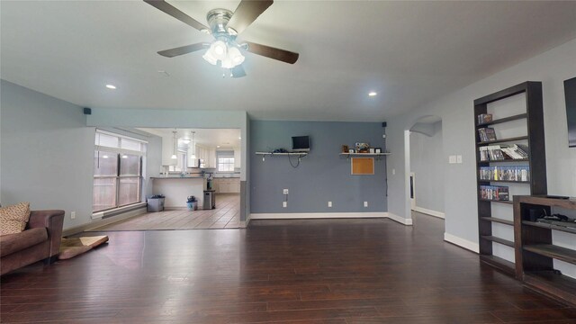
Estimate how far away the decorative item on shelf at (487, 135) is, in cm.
299.4
